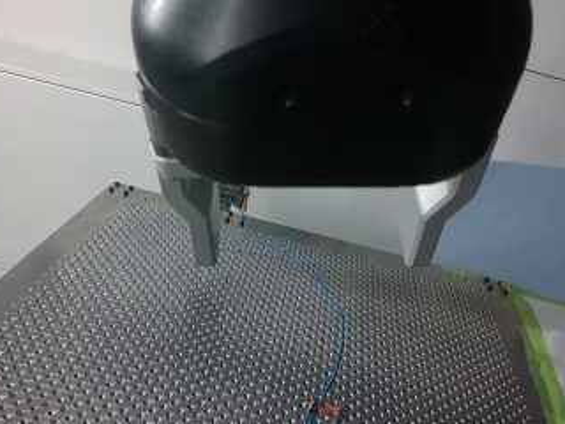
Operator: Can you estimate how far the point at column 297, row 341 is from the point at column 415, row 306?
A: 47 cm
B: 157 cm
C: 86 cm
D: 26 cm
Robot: D
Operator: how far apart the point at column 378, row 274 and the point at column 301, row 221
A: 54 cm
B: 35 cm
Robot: A
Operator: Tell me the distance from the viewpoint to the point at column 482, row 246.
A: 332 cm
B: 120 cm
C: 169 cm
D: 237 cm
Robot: B
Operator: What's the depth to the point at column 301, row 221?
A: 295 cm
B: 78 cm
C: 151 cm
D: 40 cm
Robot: C
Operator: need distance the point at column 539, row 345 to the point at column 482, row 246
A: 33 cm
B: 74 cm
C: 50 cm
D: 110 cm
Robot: A
